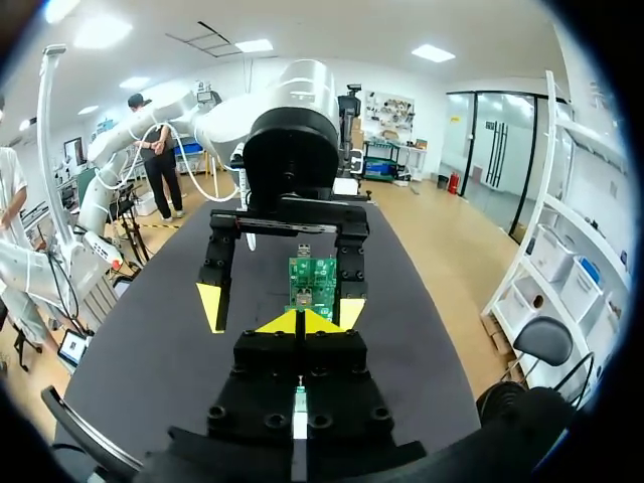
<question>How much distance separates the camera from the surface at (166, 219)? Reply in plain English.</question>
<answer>The surface at (166, 219) sits 2.19 metres from the camera.</answer>
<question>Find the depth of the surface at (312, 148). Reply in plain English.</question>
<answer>The camera sees the surface at (312, 148) at a depth of 0.13 metres.</answer>
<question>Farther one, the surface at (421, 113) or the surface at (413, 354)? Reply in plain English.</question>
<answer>Of the surface at (421, 113) and the surface at (413, 354), the more remote from the camera is the surface at (421, 113).</answer>
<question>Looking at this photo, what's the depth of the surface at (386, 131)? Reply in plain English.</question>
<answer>The distance from the camera to the surface at (386, 131) is 3.75 metres.</answer>
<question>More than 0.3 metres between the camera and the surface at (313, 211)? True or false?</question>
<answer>false</answer>
